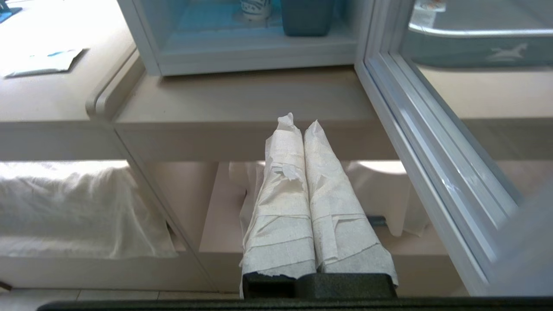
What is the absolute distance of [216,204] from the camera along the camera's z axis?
0.89m

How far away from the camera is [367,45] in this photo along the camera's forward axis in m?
0.39

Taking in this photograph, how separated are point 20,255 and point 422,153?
1102 mm

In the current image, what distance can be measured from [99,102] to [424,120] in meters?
0.43

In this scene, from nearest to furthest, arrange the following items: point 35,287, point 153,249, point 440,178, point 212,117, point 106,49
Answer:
point 440,178 < point 212,117 < point 106,49 < point 153,249 < point 35,287

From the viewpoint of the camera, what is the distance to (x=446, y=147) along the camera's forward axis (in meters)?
0.26

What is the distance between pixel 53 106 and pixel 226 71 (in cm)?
28.3

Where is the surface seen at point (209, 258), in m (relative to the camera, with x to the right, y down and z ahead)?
(-0.201, 0.303, 0.829)

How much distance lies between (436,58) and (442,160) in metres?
0.30

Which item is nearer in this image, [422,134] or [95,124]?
[422,134]

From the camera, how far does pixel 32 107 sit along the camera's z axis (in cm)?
45.3

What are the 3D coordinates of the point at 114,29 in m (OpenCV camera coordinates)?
(-0.378, -0.293, 0.648)

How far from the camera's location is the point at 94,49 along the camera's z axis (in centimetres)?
58.1

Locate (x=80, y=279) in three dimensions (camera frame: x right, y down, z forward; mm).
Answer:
(-714, 449, 1013)

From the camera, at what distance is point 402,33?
14.11 inches

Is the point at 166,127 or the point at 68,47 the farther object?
the point at 68,47

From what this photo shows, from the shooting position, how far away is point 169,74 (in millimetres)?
471

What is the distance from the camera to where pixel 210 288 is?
1042 mm

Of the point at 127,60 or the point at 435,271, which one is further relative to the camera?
the point at 435,271

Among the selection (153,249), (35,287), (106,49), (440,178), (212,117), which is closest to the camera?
(440,178)

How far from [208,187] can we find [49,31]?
55.7cm

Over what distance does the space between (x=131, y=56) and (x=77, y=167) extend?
0.45m

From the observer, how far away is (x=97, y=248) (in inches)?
32.12
